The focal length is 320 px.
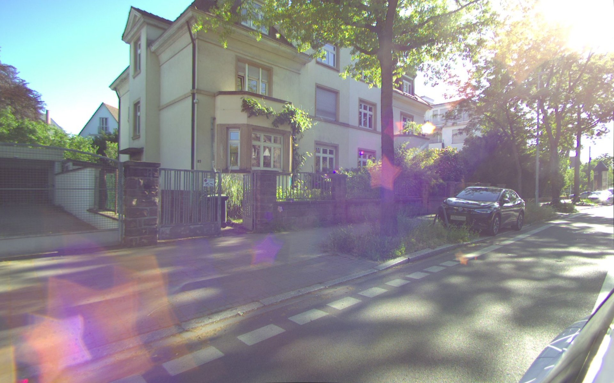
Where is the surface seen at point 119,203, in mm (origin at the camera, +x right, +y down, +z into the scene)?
(-3954, 327, 6856)

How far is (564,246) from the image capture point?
8.42 m

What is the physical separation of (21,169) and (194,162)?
12.7 m

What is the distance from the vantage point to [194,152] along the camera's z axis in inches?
520

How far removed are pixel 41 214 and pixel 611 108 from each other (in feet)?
141

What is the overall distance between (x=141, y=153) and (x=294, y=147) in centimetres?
781

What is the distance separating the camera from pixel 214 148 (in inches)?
501

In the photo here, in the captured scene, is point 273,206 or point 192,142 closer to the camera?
point 273,206

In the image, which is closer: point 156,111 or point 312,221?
point 312,221

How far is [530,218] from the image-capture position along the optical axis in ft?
47.8

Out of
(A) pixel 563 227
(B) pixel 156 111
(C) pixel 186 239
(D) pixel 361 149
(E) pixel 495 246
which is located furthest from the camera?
(D) pixel 361 149

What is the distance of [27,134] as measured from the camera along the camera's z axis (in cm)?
2522

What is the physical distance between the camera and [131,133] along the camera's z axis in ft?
57.1

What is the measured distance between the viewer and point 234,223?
1092 cm

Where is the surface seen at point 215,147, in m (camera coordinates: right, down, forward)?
(-3.53, -1.56, 12.76)

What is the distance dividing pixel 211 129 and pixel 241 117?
53.9 inches

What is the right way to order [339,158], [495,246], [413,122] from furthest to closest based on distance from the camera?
[413,122]
[339,158]
[495,246]

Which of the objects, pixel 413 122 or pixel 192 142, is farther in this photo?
pixel 413 122

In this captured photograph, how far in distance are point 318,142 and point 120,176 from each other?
495 inches

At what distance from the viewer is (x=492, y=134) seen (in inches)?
1104

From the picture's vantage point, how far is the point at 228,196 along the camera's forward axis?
39.4 feet

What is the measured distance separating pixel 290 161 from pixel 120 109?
46.6 ft

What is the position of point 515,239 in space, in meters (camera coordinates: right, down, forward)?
(6.55, 1.53, 9.78)
